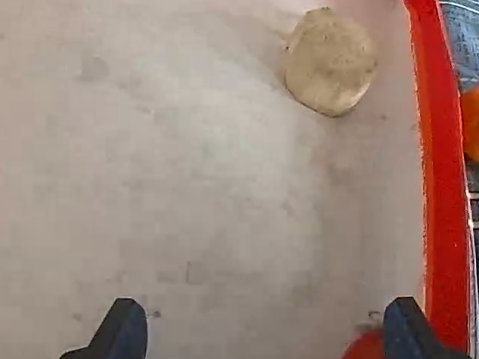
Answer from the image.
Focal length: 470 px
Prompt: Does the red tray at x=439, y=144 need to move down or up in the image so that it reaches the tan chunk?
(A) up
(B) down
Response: A

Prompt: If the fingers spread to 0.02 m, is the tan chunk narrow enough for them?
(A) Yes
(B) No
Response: B

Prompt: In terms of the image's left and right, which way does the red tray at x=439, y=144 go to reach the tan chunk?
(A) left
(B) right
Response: A

